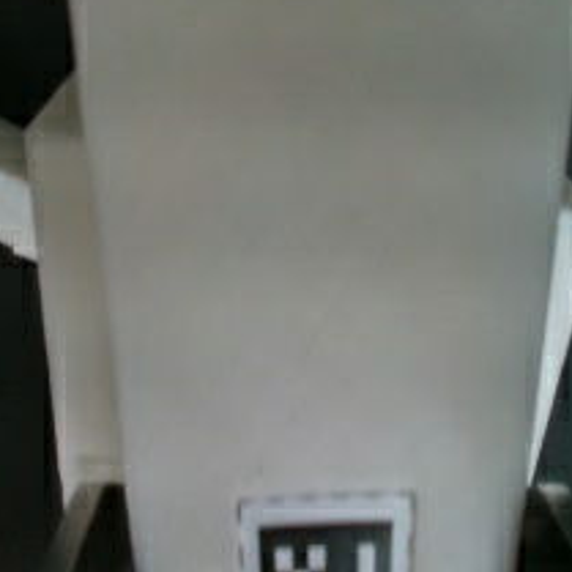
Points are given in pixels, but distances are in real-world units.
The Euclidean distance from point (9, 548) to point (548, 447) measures 14.1in.
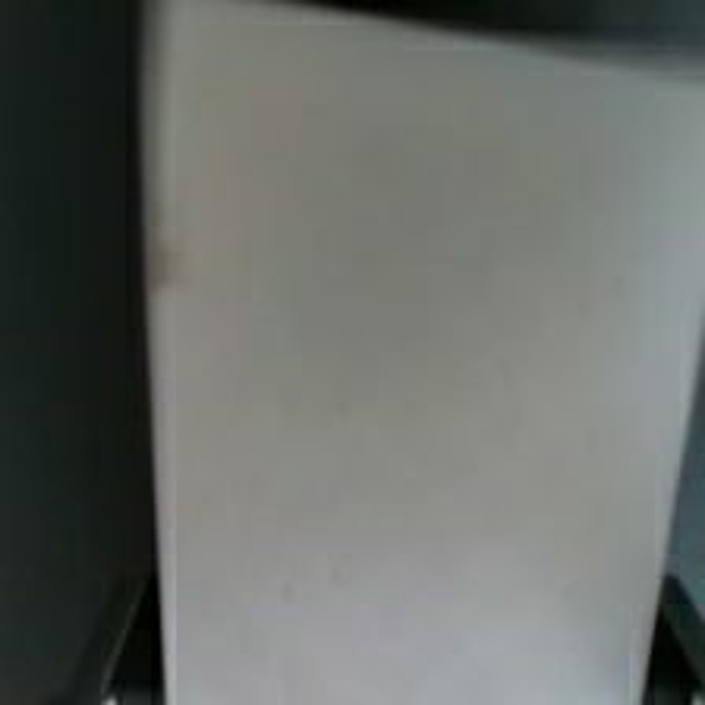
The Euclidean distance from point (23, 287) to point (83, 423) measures 0.6in.
